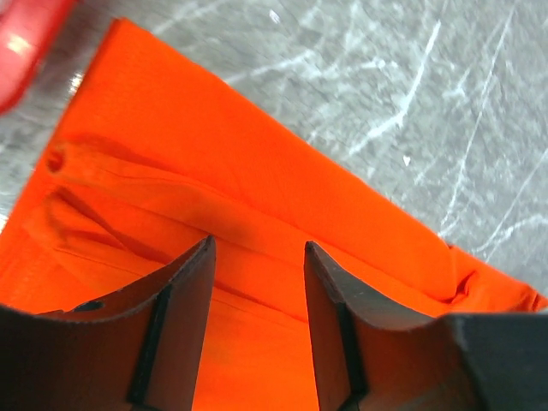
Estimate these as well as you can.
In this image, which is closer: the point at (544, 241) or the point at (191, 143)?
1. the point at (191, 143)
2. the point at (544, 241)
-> 1.
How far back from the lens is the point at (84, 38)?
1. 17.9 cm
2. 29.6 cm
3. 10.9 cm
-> 1.
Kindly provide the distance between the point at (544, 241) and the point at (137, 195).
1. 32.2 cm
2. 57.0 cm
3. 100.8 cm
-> 2.
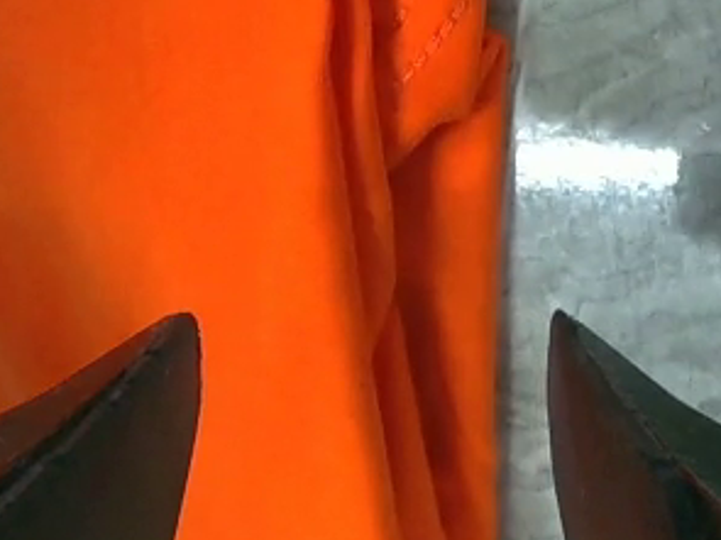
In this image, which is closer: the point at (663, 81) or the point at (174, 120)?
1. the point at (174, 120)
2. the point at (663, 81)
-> 2.
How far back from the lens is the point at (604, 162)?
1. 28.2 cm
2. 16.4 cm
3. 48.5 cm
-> 2.
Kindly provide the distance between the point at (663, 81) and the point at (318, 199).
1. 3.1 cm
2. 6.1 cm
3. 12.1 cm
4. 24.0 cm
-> 2.
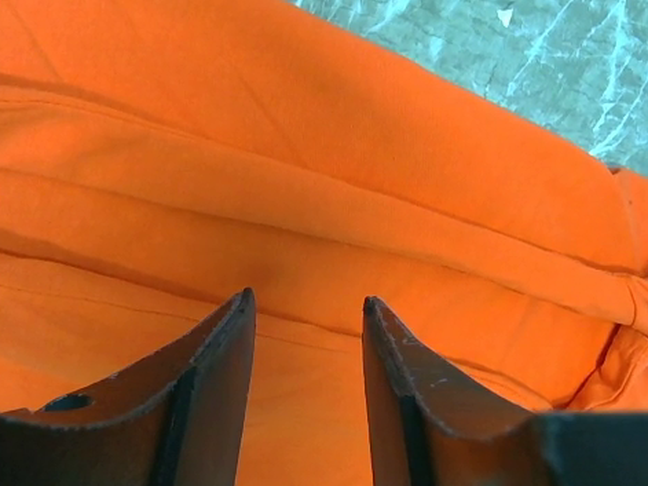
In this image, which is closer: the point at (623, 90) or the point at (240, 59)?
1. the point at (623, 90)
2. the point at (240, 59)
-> 2.
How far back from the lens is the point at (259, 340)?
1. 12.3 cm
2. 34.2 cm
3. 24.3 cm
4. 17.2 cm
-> 3.
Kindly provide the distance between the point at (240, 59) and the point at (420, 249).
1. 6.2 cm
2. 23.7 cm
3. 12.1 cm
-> 3.
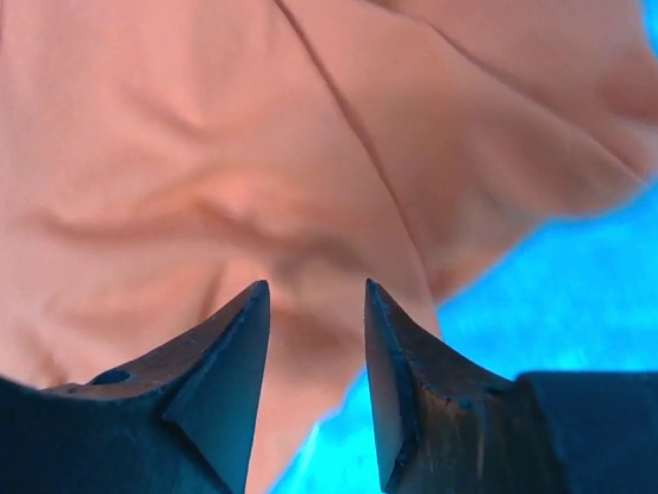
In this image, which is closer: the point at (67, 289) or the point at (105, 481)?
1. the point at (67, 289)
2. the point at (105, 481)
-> 2.
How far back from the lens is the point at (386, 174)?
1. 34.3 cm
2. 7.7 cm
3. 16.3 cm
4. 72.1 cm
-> 3.
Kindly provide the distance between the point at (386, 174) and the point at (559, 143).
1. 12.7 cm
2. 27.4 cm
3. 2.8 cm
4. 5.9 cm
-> 4.
